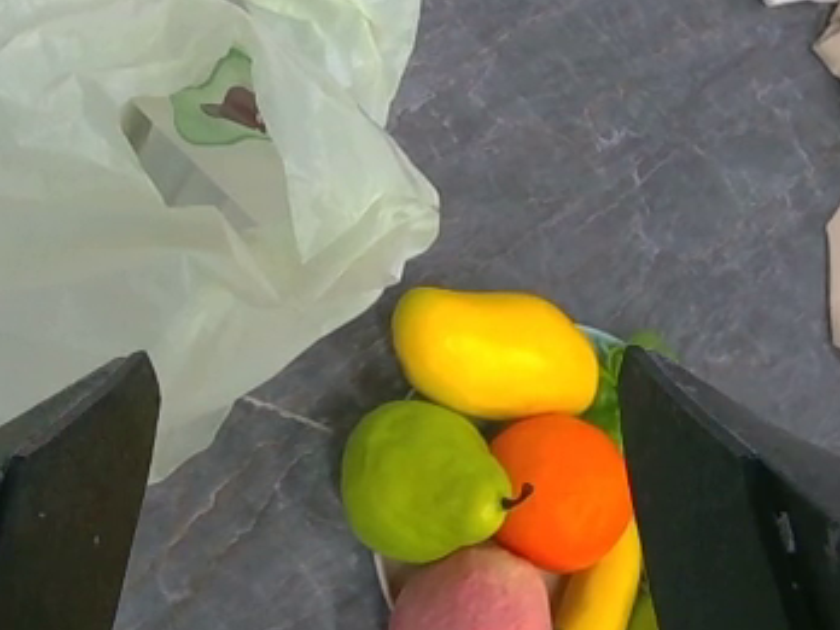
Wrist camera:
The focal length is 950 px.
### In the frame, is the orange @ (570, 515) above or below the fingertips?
Below.

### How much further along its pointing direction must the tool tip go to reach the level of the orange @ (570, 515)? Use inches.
~4.1 in.

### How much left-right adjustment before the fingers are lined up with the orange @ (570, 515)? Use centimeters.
Right by 8.3 cm.

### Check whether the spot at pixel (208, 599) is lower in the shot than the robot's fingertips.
Yes.

